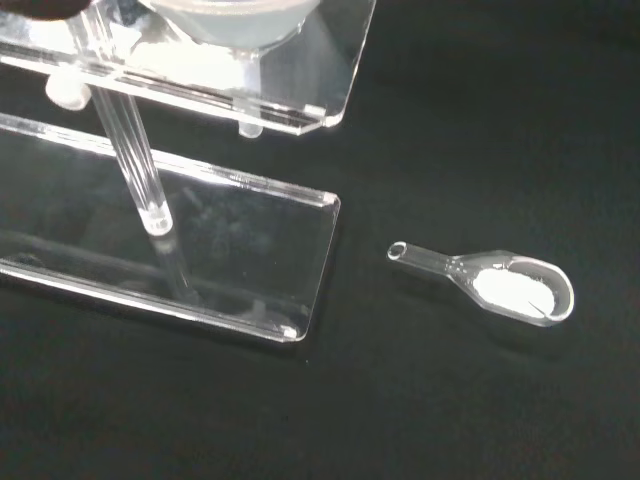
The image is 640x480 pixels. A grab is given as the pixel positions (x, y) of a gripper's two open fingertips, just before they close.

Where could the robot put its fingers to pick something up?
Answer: [[487, 311], [504, 248]]

